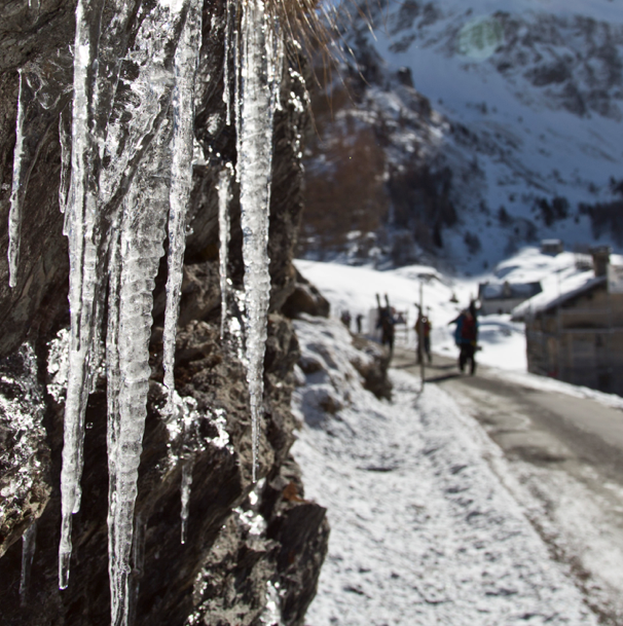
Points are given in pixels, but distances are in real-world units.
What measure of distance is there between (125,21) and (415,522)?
432cm

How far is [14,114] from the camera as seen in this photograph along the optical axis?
149 centimetres

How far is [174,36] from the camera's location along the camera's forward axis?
1729 millimetres

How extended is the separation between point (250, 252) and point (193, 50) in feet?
2.59

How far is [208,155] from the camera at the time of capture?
2.45 metres

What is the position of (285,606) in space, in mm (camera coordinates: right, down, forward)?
(-144, 1613, 2922)

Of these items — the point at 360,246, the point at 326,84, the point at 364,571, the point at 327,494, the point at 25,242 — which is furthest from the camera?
the point at 360,246

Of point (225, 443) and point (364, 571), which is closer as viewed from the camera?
point (225, 443)

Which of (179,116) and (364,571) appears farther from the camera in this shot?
(364,571)

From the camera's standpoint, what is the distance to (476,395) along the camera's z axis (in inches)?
386

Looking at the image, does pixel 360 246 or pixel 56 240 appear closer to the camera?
pixel 56 240

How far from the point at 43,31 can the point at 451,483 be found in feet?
16.6

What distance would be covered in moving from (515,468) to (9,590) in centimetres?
507

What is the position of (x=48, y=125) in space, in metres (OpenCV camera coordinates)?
(-0.76, -0.54, 1.55)

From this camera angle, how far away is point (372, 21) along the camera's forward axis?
262cm

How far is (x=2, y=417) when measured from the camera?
1607 millimetres

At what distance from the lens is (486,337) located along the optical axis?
1258 inches

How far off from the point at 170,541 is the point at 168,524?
0.23 feet

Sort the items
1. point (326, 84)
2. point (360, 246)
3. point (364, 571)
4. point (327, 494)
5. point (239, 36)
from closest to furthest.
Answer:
point (239, 36) < point (326, 84) < point (364, 571) < point (327, 494) < point (360, 246)

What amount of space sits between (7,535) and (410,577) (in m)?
3.04

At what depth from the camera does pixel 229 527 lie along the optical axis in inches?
109

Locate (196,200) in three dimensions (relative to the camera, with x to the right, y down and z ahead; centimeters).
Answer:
(-54, -53, 252)

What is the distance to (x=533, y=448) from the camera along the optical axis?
6285 mm
